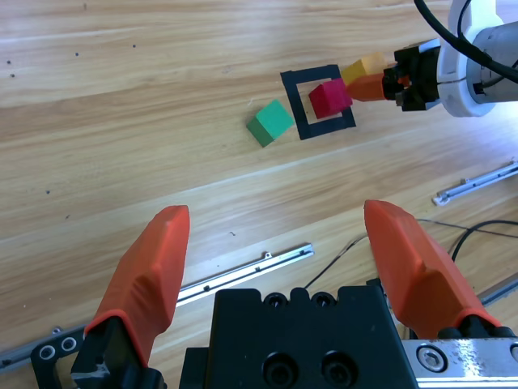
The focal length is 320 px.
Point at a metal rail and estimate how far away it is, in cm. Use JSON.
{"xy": [244, 271], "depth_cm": 40.5}
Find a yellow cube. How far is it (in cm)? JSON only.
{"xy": [363, 66], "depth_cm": 37.8}
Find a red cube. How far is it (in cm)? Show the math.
Position in the image: (331, 98)
Endpoints: (325, 81), (336, 114)
Apparent span = √((336 - 325)² + (114 - 81)²) = 35 px
True span ≈ 4.8 cm
Depth = focal length × true span / apparent span = 320 × 4.8 / 35 = 43.9 cm
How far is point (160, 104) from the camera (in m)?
0.402
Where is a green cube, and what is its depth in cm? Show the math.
Position in the image: (271, 122)
Endpoints: (253, 135), (286, 110)
Apparent span = √((286 - 253)² + (135 - 110)²) = 41 px
True span ≈ 5.5 cm
Depth = focal length × true span / apparent span = 320 × 5.5 / 41 = 42.9 cm
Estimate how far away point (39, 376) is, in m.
0.318
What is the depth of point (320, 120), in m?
0.476
